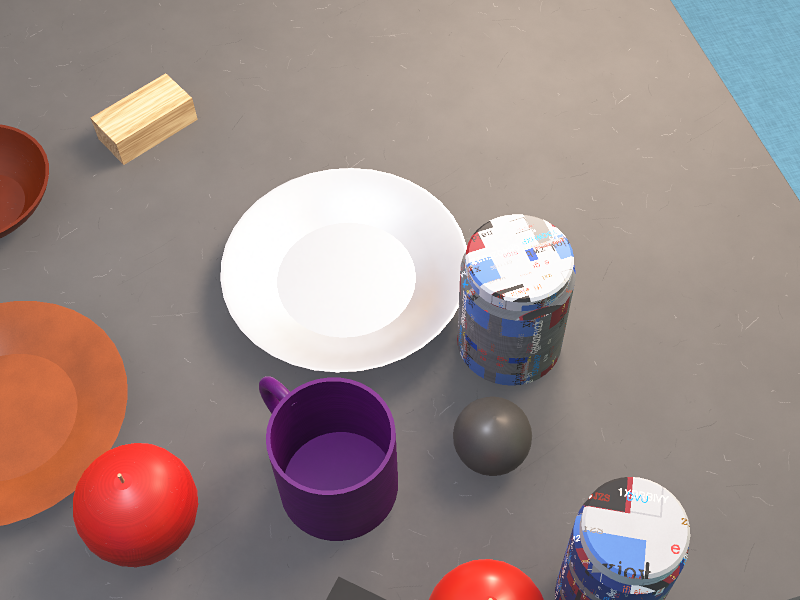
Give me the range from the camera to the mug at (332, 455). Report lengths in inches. approximately 31.5 in
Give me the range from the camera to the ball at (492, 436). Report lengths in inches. approximately 29.6 in
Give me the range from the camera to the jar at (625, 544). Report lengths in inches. approximately 24.4 in
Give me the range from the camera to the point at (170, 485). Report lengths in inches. approximately 28.4 in
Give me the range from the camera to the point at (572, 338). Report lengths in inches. approximately 33.7 in
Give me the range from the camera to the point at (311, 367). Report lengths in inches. approximately 32.2 in
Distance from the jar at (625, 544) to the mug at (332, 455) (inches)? approximately 10.0 in
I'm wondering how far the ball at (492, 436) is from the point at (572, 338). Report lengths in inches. approximately 5.6 in
